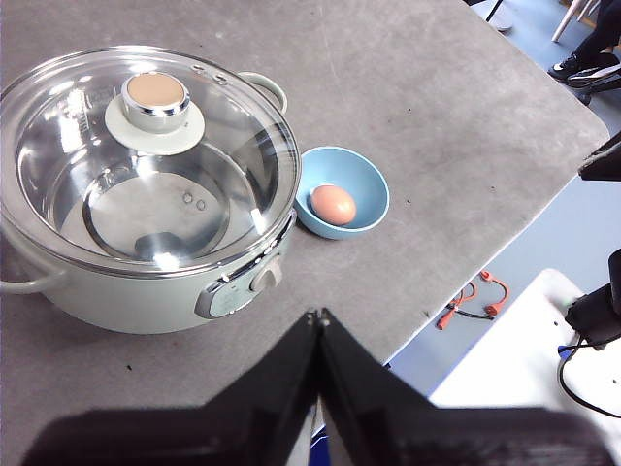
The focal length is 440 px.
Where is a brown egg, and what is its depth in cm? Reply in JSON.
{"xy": [332, 204], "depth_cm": 49.9}
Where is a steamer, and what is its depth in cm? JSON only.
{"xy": [137, 282], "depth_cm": 31.1}
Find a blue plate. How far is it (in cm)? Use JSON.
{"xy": [374, 189], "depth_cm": 52.6}
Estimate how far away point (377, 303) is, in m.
0.498
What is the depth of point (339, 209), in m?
0.498
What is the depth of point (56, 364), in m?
0.384
